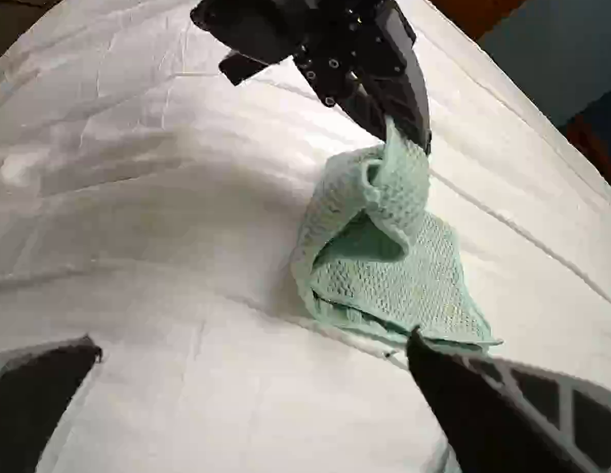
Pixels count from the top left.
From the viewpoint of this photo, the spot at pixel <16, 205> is 38 cm away.
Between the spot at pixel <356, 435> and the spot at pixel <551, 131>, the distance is 108 cm.
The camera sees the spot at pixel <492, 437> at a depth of 9 cm.
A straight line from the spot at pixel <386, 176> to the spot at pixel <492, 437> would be 19 cm long.
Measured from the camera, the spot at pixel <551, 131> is 113 cm away.
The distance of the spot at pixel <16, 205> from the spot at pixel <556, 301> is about 55 cm.
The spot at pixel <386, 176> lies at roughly 26 cm from the camera.
